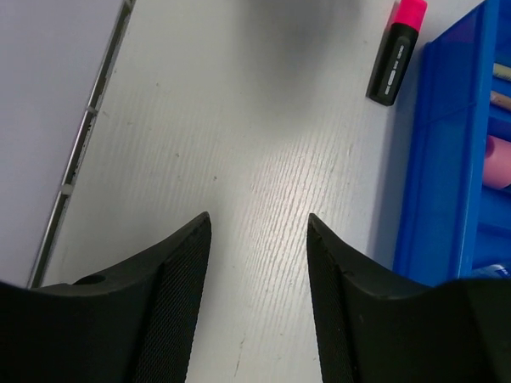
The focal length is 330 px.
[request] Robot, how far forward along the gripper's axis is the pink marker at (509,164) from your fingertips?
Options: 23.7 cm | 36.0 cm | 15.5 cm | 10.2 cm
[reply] 10.2 cm
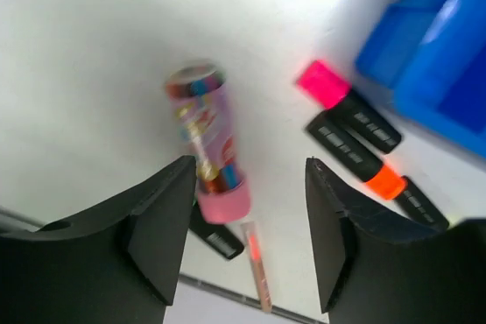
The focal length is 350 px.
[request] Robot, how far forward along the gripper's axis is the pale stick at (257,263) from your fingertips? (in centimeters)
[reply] 2.9 cm.
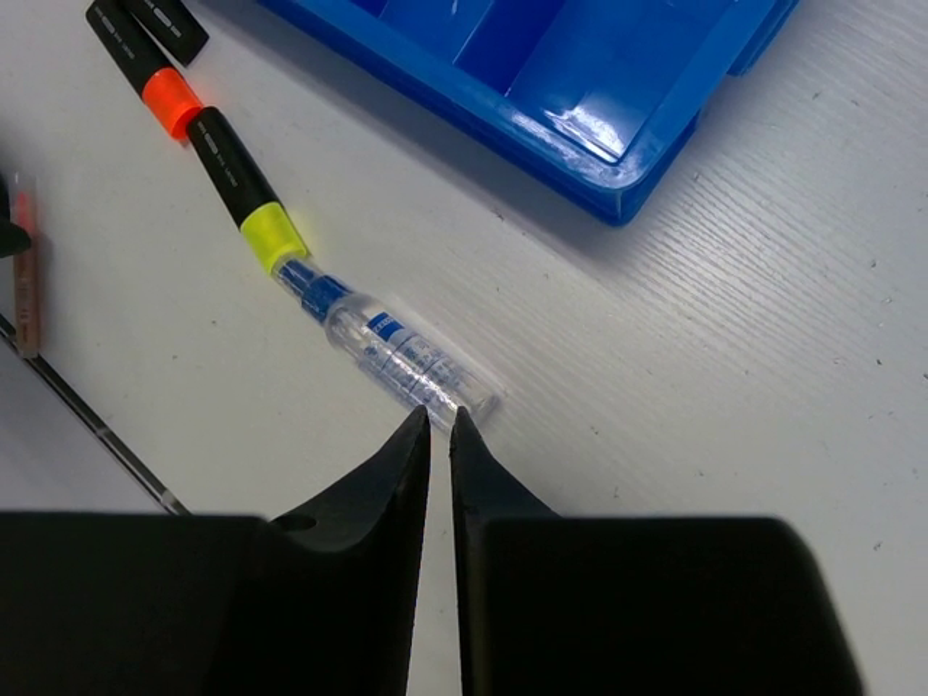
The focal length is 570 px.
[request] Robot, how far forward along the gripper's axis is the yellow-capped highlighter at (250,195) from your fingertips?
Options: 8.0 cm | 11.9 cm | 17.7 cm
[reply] 17.7 cm
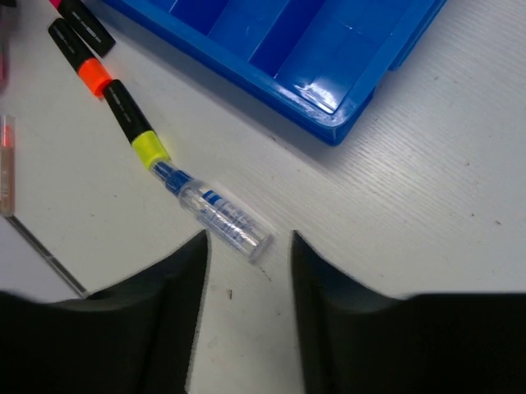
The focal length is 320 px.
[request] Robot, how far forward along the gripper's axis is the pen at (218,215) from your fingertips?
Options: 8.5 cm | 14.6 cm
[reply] 8.5 cm
